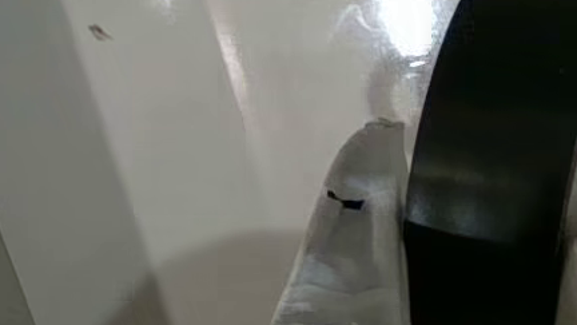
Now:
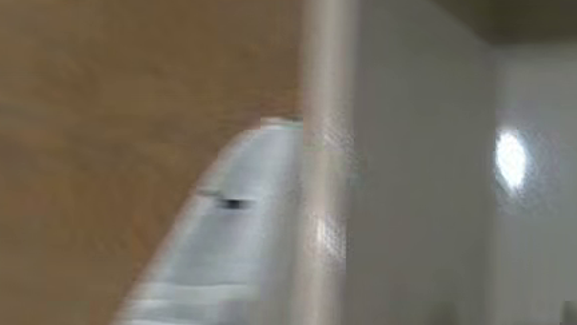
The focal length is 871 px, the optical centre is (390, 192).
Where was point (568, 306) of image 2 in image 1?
[106, 237]
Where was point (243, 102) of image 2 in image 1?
out of view
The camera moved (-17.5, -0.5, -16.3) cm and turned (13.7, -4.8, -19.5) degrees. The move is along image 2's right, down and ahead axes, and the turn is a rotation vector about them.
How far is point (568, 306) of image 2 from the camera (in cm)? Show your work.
In image 1: (106, 237)
Lens distortion: small
Without the rotation = (106, 237) rotated by (-13.7, 4.8, 19.5) degrees = (143, 357)
Shift in x = 143 - 568 = -425 px
Pixels from centre = 143 - 390 = -247 px
Depth = (focal length × move right - pixels from centre × move ahead) / shift = (871 × (-17.5) - (-247) × (-16.3)) / (-425) = (-15242.5 - 4026.1) / (-425) = -19268.6 / (-425) = 45.3 cm
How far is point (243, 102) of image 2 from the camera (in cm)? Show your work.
In image 1: out of view, so can't triangulate
Depth by eye ≈ 109.4 cm
